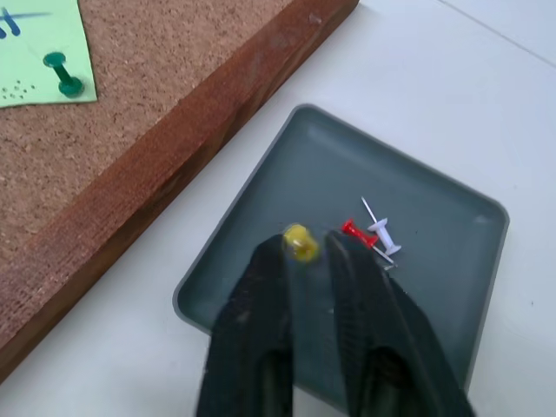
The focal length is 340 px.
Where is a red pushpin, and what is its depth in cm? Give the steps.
Location: (350, 226)
Edges: (344, 223), (375, 244)
Span in the image = √((375 − 344)² + (244 − 223)²) = 37 px
True span ≈ 1.4 cm
Distance from the camera = focal length × true span / span in the image = 340 × 1.4 / 37 = 12.9 cm
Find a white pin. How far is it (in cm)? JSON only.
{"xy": [379, 228], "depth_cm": 12.9}
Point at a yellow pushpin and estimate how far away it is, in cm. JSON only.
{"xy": [300, 245], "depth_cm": 10.5}
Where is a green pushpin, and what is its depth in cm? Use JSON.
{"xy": [70, 86], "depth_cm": 11.7}
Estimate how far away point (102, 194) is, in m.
0.106
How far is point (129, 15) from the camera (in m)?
0.137
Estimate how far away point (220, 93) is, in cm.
12.6
